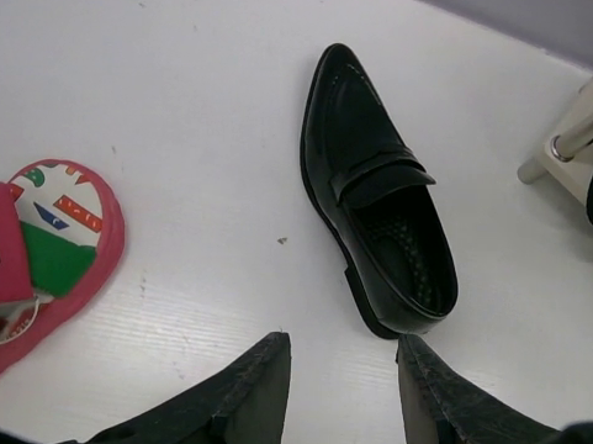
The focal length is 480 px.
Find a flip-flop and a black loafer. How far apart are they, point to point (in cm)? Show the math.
Flip-flop: pixel (72, 227), depth ≈ 39.3 cm
Black loafer: pixel (365, 183), depth ≈ 42.1 cm
Difference in the image plane ≈ 24.5 cm
Depth difference = 42.1 − 39.3 = 2.8 cm
Straight-line distance = √(difference in the image plane² + depth difference²) = √(24.5² + 2.8²) = 24.7 cm
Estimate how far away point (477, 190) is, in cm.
54.0
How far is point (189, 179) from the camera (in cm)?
45.8
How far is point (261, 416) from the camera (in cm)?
10.9
